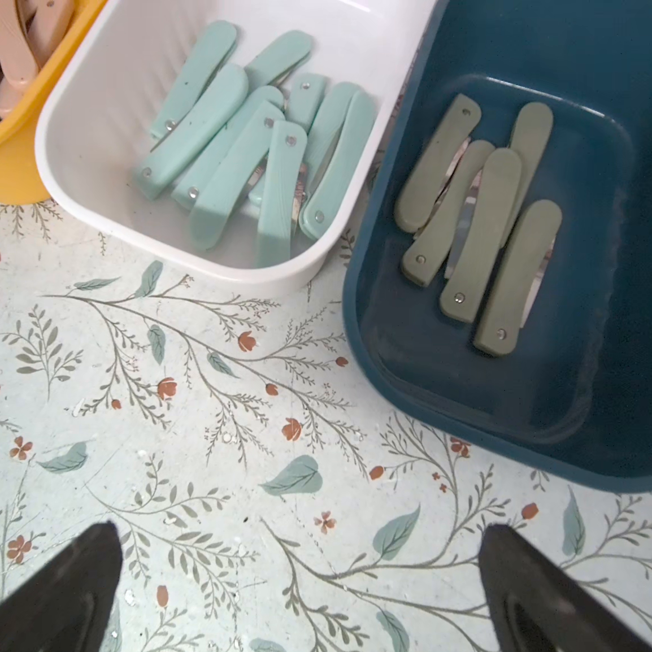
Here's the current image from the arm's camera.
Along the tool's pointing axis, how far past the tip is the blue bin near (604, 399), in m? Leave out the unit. 0.111
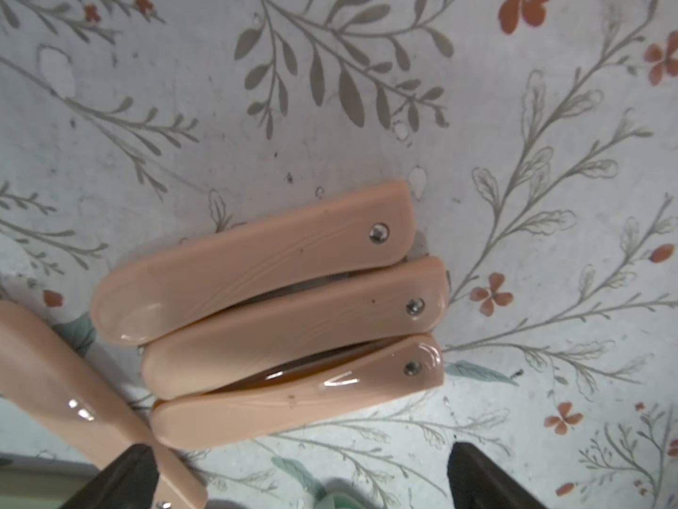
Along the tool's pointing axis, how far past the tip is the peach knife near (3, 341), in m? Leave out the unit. 0.015
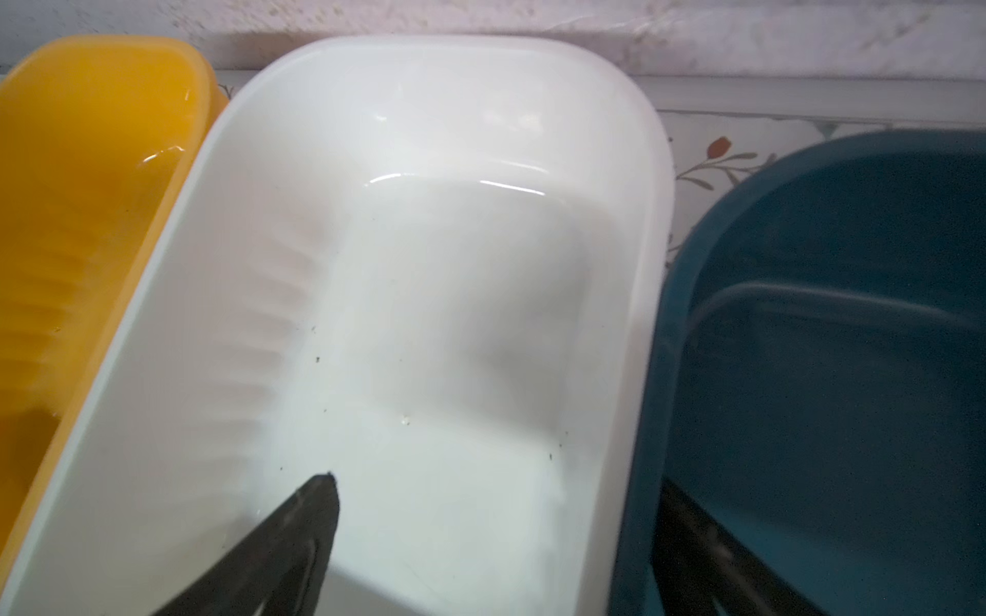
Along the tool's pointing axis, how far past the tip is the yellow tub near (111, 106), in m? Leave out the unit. 0.167
